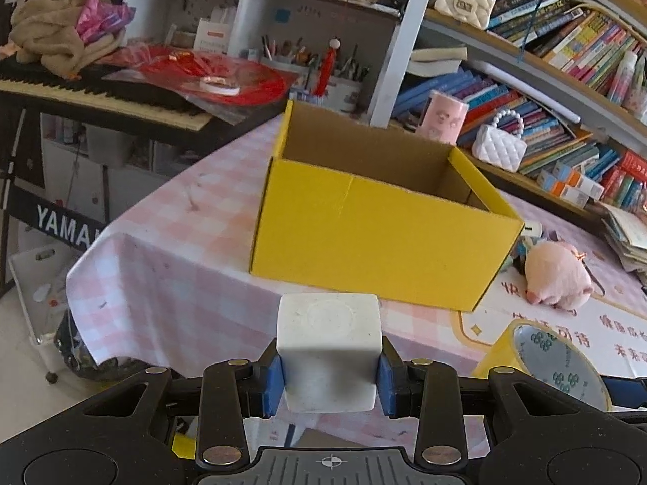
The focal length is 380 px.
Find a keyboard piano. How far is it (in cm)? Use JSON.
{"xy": [81, 94], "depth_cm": 60.8}
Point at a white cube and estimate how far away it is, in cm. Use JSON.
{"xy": [328, 351], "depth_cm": 12.1}
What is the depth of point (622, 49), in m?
0.625
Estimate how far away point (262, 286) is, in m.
0.334
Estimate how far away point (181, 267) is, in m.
0.339
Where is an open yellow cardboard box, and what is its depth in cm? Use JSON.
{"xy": [378, 219], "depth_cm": 32.3}
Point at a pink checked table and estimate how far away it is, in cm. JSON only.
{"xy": [172, 254], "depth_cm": 33.5}
